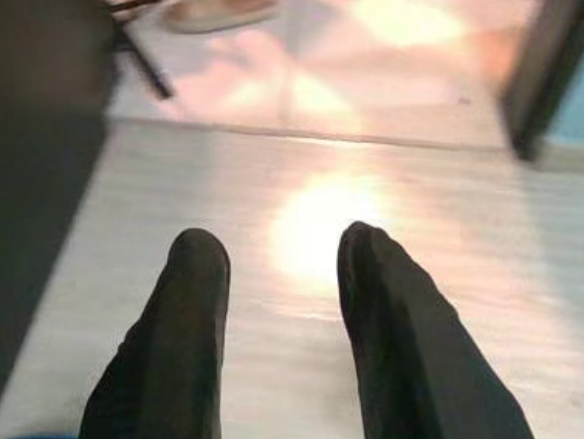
The camera sees the spot at pixel (x=541, y=162) at a depth of 114 cm.
Along the camera's viewing axis, the spot at pixel (x=99, y=407) is 7 cm out.
The camera is separated from the spot at pixel (x=265, y=354) by 92 cm.
The distance from the camera to the spot at pixel (x=450, y=149) comes out to 118 cm.
Subtracting the depth of the spot at pixel (x=78, y=81) from that of the spot at pixel (x=343, y=129) gives 22 cm.
